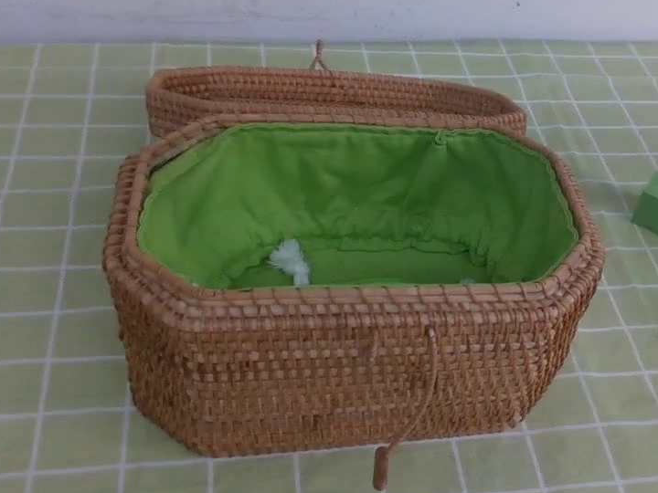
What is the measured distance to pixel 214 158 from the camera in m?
0.508

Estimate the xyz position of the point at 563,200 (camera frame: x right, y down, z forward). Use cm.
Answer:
(13.8, -2.7, 47.5)

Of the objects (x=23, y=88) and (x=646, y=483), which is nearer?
(x=646, y=483)

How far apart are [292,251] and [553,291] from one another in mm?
199

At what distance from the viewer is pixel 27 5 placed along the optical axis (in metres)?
0.783

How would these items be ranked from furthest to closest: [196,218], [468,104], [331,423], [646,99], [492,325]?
[646,99], [468,104], [196,218], [331,423], [492,325]

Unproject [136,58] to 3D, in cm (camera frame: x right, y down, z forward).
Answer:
(-17.1, -16.9, 77.0)

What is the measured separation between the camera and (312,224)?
0.569 m

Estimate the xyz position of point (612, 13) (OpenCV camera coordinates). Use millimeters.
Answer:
(292, -242, 832)

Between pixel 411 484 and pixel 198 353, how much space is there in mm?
151

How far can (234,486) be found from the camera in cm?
47.2

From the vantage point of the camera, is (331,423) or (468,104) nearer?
(331,423)

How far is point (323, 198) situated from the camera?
55.7cm

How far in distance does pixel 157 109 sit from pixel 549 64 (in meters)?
0.410

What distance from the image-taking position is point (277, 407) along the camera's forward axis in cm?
45.2

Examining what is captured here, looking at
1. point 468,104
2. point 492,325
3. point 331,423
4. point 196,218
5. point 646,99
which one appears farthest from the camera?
point 646,99

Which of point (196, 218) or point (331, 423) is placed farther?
point (196, 218)

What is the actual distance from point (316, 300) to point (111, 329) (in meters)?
0.194

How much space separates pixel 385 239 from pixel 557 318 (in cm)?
18.0

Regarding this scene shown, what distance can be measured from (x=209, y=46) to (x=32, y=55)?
0.500ft

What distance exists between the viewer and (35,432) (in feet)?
1.620

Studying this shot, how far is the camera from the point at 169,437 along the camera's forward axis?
49.2cm

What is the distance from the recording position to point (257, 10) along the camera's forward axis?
2.629 ft
